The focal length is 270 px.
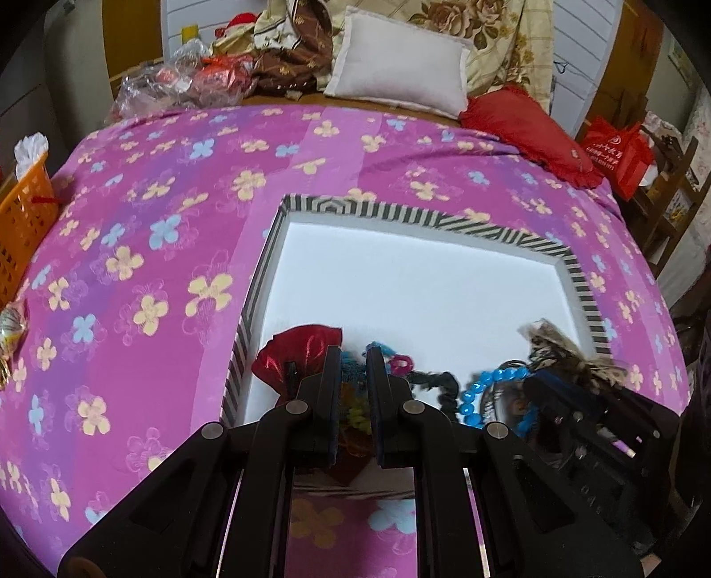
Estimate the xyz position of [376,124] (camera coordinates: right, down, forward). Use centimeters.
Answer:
(4.4, -29.1, 41.6)

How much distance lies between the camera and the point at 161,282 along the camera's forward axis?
0.211 meters

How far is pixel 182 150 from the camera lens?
341 mm

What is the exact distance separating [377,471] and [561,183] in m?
0.643

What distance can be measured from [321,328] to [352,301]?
5.0cm

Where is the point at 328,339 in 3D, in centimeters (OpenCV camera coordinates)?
(-1.5, 3.1, 17.4)

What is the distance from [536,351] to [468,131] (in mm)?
446

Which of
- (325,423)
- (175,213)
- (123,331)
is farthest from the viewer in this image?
(175,213)

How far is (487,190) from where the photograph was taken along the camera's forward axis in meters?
0.355

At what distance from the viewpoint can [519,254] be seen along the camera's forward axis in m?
0.269

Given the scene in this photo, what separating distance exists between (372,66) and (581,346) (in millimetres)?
784

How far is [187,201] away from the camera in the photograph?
0.893ft

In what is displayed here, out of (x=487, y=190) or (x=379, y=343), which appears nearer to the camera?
(x=379, y=343)

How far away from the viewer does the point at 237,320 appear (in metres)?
0.202

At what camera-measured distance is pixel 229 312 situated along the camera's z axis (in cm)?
20.4

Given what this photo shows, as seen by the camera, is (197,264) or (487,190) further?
(487,190)

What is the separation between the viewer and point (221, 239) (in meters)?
0.244
